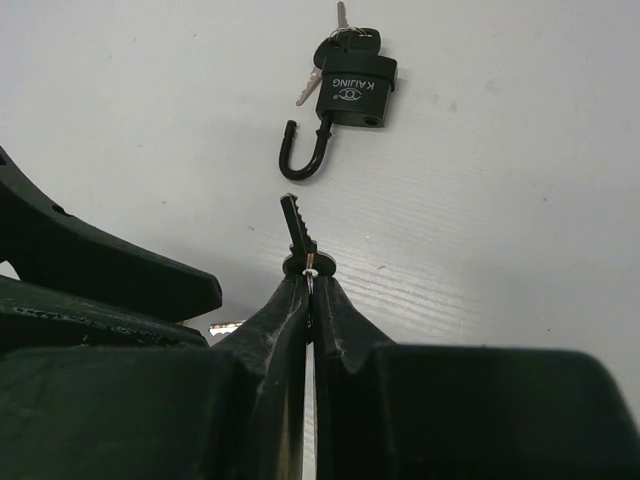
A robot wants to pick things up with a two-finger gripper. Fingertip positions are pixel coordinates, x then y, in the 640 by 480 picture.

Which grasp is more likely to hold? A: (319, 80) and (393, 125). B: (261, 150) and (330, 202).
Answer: A

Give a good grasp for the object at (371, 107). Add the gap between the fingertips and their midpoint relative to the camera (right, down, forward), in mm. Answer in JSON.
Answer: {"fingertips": [[315, 81], [395, 129]], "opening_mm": 84, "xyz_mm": [29, -105, 310]}

